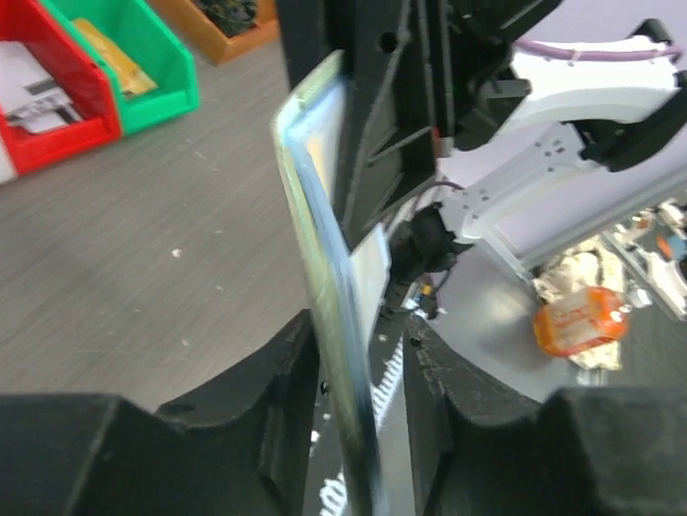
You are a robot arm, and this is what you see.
> Give me the depth of point (289,297). Give it in mm. Answer in a sentence.
From the lens, point (289,297) is about 603 mm away.
> If I'm looking through this camera, how far away is point (147,61)? Give it in mm. Answer in a sentence.
Point (147,61) appears at a camera distance of 609 mm.
> does point (681,370) sit further than 7500 mm away from the lens
no
